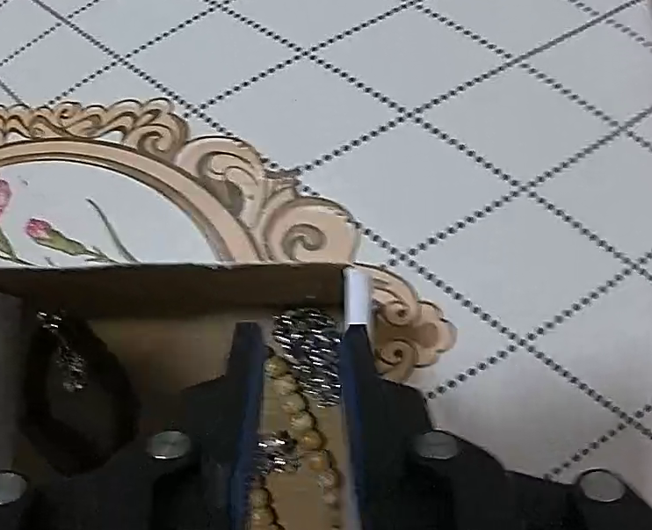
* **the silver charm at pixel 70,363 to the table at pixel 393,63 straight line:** 21cm
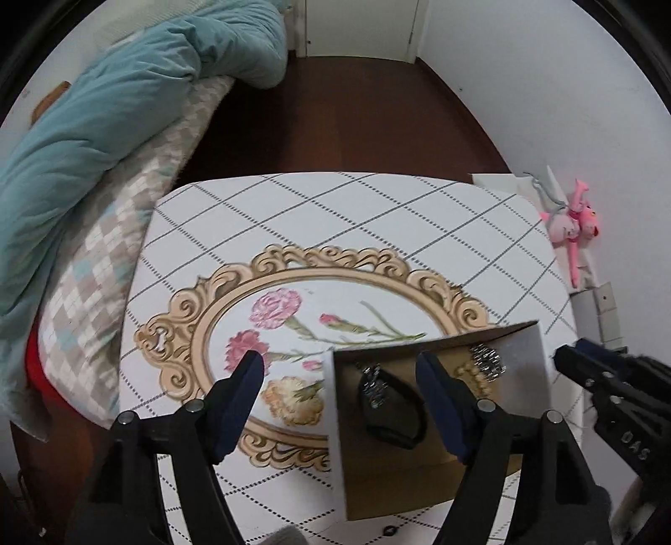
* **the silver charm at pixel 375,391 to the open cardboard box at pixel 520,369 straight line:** 14cm
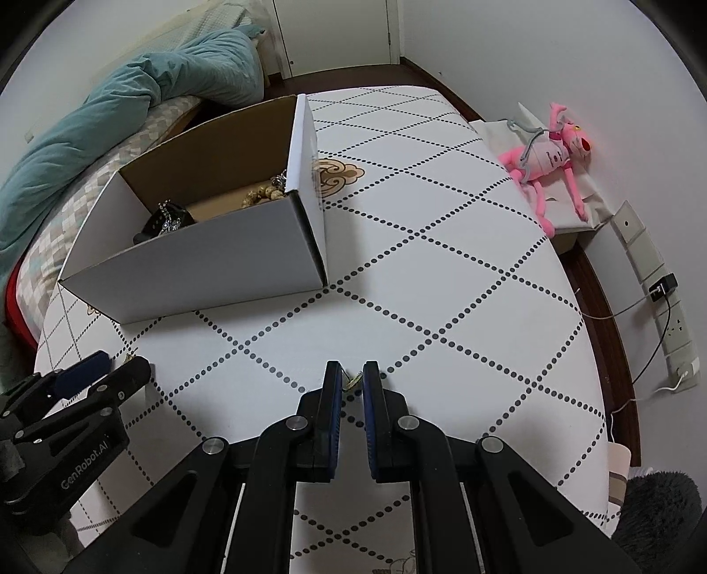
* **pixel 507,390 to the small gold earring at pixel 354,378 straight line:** 8cm
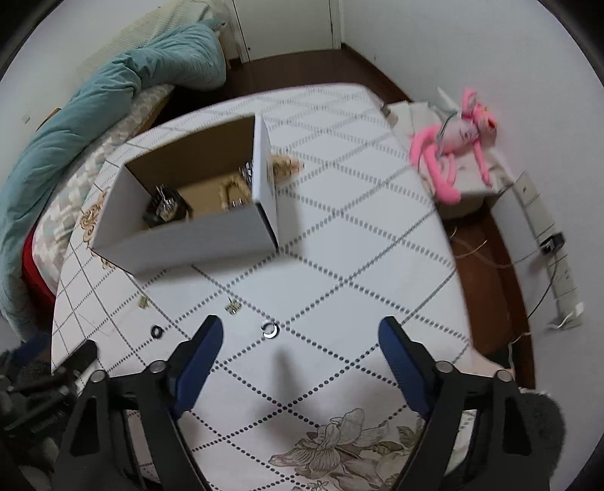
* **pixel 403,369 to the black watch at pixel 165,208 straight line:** 28cm
